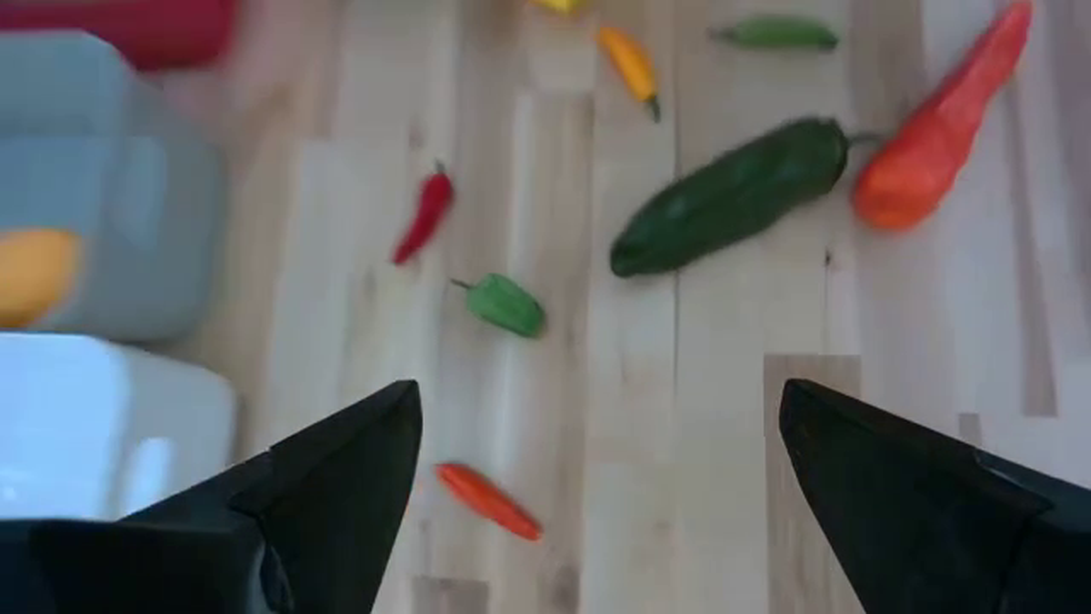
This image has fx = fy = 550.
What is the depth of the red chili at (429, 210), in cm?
29.9
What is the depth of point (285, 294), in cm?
30.6
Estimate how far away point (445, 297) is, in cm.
29.6
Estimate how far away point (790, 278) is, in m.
0.28
